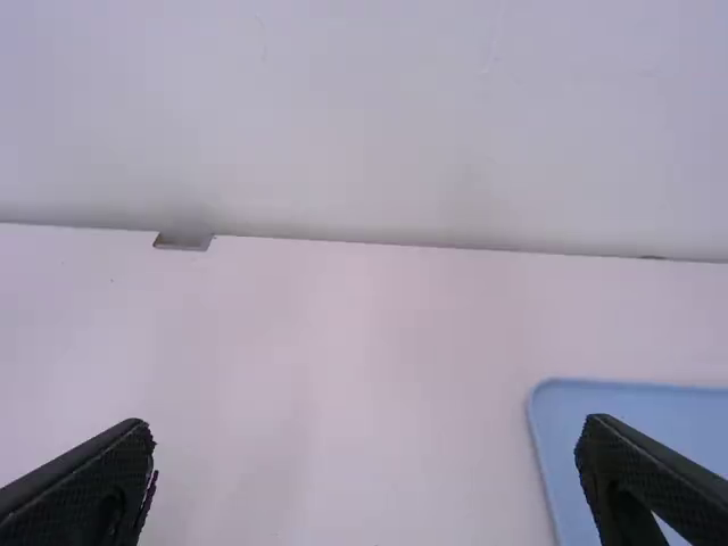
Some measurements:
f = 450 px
The range from the camera to the spot at pixel [513, 322] is 0.46 m.
Along the camera's viewing axis, the spot at pixel [470, 110] is 0.44 m out.
The spot at pixel [140, 468] and the spot at pixel [204, 249] differ in depth, and the closer of them is the spot at pixel [140, 468].
The direct distance between the spot at pixel [470, 110] and the spot at pixel [494, 477] works out to 0.34 m.
From the viewpoint of this photo, the spot at pixel [200, 164] is 0.50 m away.
